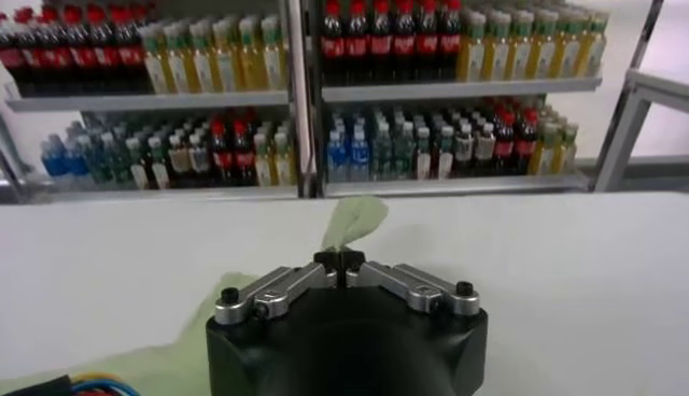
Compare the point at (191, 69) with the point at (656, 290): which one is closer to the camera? point at (656, 290)
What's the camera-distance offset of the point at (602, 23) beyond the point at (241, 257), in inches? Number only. 28.3
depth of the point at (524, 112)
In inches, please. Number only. 47.8
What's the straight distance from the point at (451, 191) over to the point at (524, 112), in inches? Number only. 14.7
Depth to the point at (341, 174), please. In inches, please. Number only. 48.5
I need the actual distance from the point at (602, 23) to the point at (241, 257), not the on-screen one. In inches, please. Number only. 49.1
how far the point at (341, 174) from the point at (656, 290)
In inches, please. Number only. 39.5
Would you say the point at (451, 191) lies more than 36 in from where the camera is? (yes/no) yes
